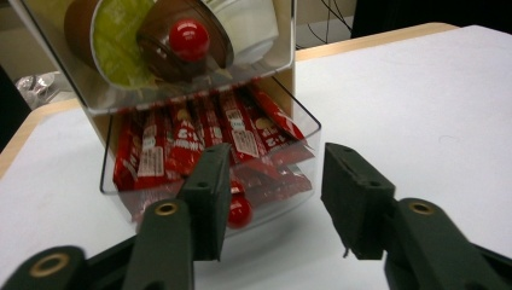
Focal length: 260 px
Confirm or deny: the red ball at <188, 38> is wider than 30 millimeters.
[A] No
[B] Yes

[A] No

